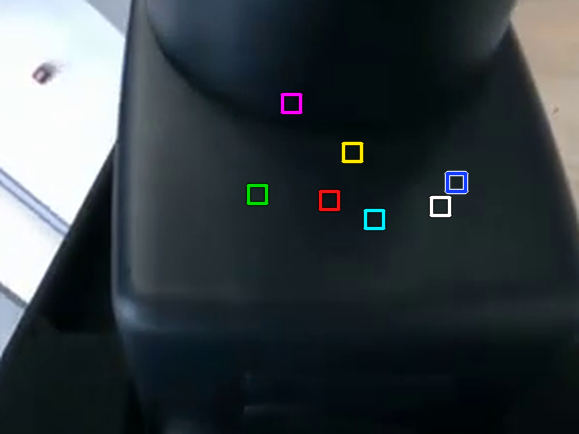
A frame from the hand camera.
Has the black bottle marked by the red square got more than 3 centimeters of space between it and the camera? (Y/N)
Y
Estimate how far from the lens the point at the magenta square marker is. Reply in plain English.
From where the picture was taken, the point at the magenta square marker is about 7 centimeters away.
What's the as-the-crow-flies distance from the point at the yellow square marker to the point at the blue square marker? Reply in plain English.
The real-world distance between the point at the yellow square marker and the point at the blue square marker is approximately 1 centimeter.
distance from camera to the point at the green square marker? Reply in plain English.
The distance between the lens and the point at the green square marker is 6 centimeters.
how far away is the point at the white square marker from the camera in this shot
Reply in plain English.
From the lens, the point at the white square marker is about 7 centimeters away.
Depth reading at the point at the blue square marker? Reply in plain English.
From the lens, the point at the blue square marker is about 7 centimeters away.
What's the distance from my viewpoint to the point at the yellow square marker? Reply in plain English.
From where the picture was taken, the point at the yellow square marker is about 7 centimeters away.
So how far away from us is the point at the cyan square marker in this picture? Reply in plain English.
The camera's distance to the point at the cyan square marker comes out to 6 centimeters.
